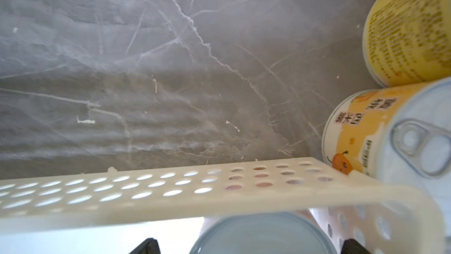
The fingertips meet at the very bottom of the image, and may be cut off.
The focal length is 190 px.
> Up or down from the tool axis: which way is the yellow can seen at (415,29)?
Move the gripper up.
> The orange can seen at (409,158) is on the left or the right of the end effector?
Right.
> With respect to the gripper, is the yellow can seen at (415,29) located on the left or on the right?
Confirmed: right.
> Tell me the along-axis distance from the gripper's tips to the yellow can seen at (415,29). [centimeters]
Something like 4.7 cm.
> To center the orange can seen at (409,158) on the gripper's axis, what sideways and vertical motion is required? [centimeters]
You'd move 7.3 cm right and 4.3 cm up.
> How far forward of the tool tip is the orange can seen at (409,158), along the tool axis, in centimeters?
1.2 cm forward.
